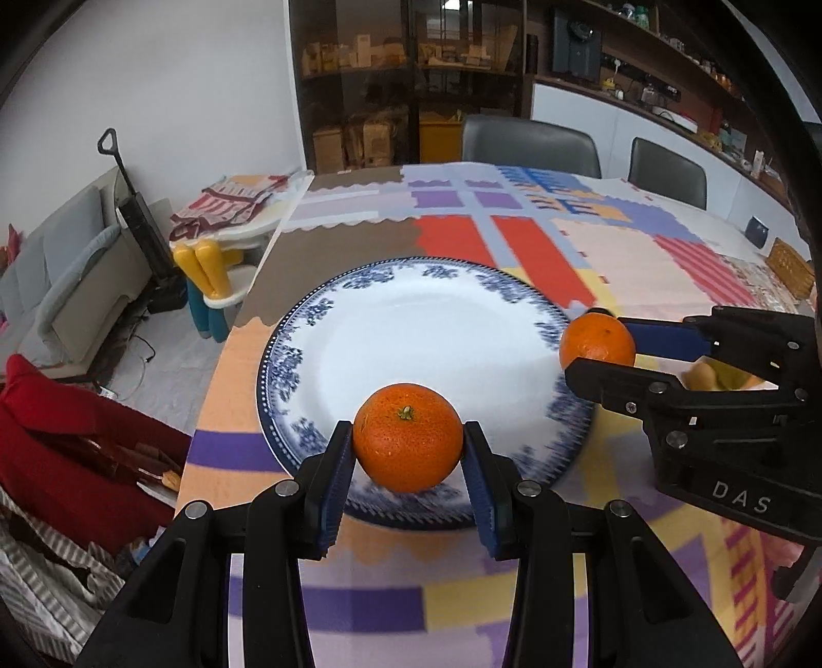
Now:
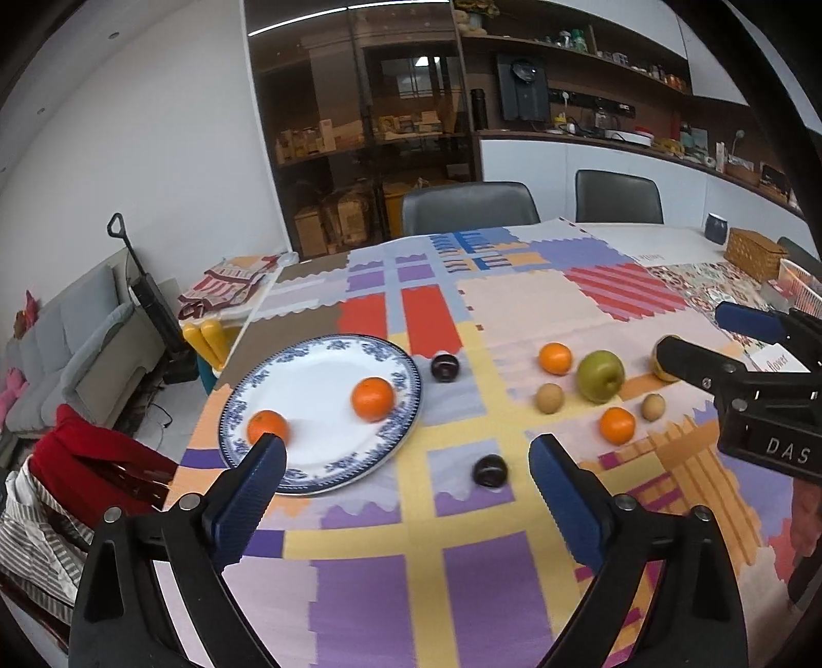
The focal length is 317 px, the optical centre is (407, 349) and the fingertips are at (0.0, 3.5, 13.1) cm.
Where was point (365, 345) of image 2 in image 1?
[481, 277]
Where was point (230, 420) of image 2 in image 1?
[278, 383]
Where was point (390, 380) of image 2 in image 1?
[537, 333]
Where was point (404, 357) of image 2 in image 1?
[545, 302]
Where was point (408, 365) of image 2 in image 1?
[555, 314]
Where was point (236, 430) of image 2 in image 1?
[291, 402]
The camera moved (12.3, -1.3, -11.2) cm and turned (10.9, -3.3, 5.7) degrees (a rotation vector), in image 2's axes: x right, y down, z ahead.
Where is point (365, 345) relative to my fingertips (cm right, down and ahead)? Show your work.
Same point in image 1: (481, 277)
Lens distortion: small
Without the rotation = (481, 277) rotated by (-10.9, 3.3, -5.7) degrees = (494, 330)
Parallax in x = 494 − 365 = 129 px
Pixels from centre = 494 − 407 = 87 px
Depth = (focal length × move right − pixels from centre × move ahead) / parallax = (317 × 12.3 − 87 × (-11.2)) / 129 = (3899.1 − (-974.4)) / 129 = 4873.5 / 129 = 37.8 cm
Right of the camera = (x − centre x) × depth / focal length = (365 − 407) × 37.8 / 317 = -5.0 cm
Down from the camera = (y − centre y) × depth / focal length = (345 − 349) × 37.8 / 317 = -0.5 cm
Offset = (right, down, depth) − fingertips = (-5.0, -0.5, 37.8) − (0.0, 3.5, 13.1) = (-5.0, -4.0, 24.7) cm
Would the fingertips close on that exact spot? no
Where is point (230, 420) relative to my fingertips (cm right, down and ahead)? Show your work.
Same point in image 1: (278, 383)
Lens distortion: too large to triangulate
Estimated depth ≈ 29.5 cm
Right of the camera ≈ -18.9 cm
Down from the camera ≈ 7.6 cm
Offset = (right, down, depth) − fingertips = (-18.9, 7.6, 29.5) − (0.0, 3.5, 13.1) = (-18.9, 4.1, 16.4) cm
Would the fingertips close on that exact spot? no
